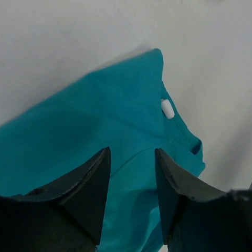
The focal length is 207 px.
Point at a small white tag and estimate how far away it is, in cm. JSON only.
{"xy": [167, 109], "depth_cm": 27.1}
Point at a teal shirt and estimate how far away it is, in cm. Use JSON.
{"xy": [105, 121], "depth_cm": 22.5}
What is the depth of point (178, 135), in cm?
29.3
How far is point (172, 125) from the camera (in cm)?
28.6
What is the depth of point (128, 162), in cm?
23.8
